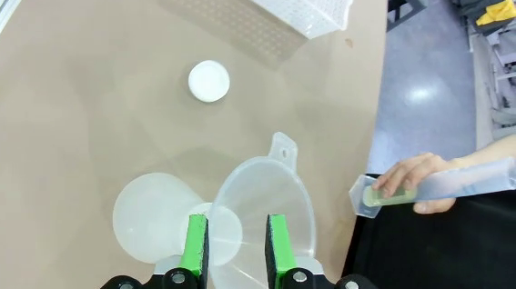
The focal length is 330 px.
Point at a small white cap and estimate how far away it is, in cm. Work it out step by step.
Pixel: (209, 83)
Edge pixels: (194, 67), (223, 96)
Apparent size = √((223 − 194)² + (96 − 67)²) = 41 px
Physical size ≈ 5.3 cm
Depth = focal length × physical size ÷ apparent size = 330 × 5.3 ÷ 41 = 42.7 cm
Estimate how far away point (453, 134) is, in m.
2.427
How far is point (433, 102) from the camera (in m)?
2.308
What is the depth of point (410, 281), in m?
0.447
